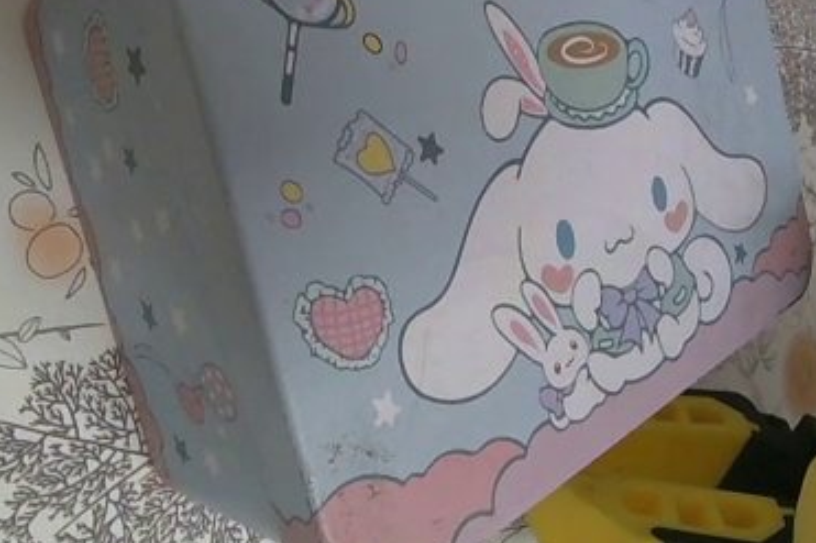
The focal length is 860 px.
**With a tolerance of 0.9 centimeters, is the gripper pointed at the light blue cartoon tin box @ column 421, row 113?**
No.

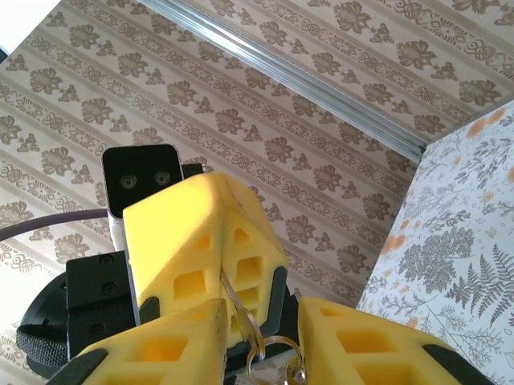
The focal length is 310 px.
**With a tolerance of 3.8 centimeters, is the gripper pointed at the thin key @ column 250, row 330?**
Yes.

